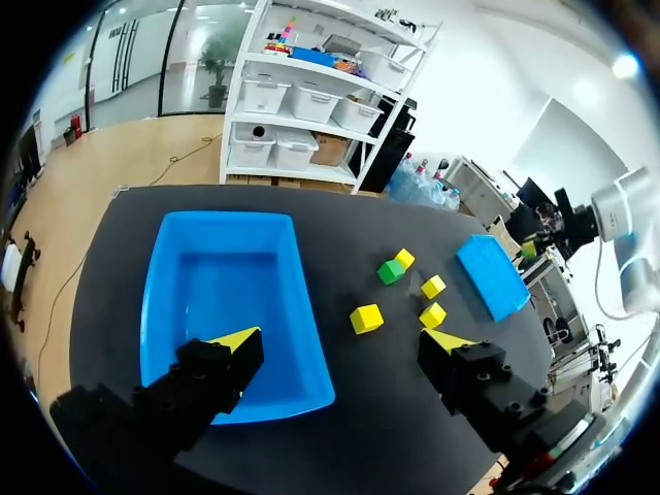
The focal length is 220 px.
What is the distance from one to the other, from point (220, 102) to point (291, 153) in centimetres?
175.5

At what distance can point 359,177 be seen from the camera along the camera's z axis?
173.8 centimetres

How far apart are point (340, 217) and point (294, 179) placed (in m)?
1.361

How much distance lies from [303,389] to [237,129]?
1500mm

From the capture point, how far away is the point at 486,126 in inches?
85.56

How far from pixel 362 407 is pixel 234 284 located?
22.6 cm

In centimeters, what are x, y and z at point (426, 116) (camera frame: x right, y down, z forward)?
(98.0, -154.8, 197.3)

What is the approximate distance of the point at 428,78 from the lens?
1.593 m

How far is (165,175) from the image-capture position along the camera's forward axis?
1184 millimetres

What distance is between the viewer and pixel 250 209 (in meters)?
0.348

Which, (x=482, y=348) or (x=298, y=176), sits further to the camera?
(x=298, y=176)

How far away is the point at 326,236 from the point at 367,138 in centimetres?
134.6

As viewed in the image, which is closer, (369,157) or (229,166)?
(229,166)

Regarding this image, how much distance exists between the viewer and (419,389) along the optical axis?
0.255 metres

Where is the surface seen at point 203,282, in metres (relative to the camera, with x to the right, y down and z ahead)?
(-0.177, 0.039, 0.241)

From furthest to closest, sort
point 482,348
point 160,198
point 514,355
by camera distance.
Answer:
point 514,355, point 160,198, point 482,348

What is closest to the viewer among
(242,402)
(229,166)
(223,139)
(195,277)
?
(242,402)

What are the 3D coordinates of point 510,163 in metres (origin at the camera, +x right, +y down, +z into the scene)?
(3.002, -1.562, 2.696)

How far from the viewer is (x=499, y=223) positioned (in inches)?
52.24

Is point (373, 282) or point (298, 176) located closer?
point (373, 282)

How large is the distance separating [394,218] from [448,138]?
257.6 centimetres

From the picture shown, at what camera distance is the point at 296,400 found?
196 millimetres

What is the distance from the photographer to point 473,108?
1.942 meters
